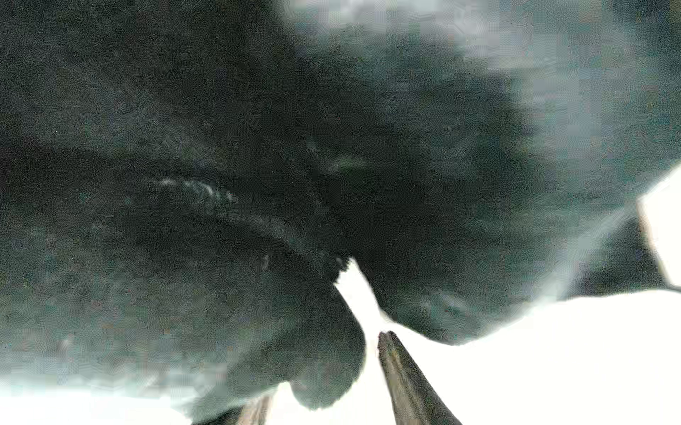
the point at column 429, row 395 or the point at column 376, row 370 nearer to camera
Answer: The point at column 429, row 395.
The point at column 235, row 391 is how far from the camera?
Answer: 6.1 centimetres.
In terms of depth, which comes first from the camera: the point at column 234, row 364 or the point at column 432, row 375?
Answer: The point at column 234, row 364.
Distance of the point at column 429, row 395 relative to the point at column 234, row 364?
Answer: 5.0 centimetres.
